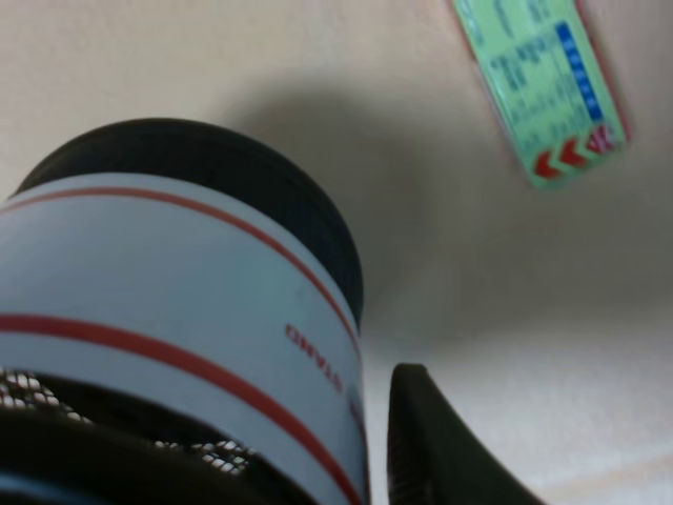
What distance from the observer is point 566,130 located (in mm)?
183

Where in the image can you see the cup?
[179,294]

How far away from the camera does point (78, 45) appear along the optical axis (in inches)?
7.77

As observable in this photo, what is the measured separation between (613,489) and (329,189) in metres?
0.150

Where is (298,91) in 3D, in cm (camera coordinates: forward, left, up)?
(19.8, 1.2, 4.9)

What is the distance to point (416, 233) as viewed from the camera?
21.0 cm

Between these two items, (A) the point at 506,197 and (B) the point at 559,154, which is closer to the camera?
(B) the point at 559,154

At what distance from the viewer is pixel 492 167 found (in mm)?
203

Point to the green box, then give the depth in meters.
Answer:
(542, 96), 0.181 meters

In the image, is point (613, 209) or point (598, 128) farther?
point (613, 209)

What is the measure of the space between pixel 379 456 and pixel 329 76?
0.133m

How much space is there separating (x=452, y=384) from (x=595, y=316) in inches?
2.09

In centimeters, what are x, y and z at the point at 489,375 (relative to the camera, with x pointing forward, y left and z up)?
(22.3, -5.3, -4.4)

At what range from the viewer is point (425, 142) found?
201 mm

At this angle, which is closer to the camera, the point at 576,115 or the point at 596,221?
the point at 576,115

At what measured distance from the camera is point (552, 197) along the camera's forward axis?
205 millimetres

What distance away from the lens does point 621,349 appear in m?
0.218

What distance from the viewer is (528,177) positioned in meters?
0.187

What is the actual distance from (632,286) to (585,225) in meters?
0.027
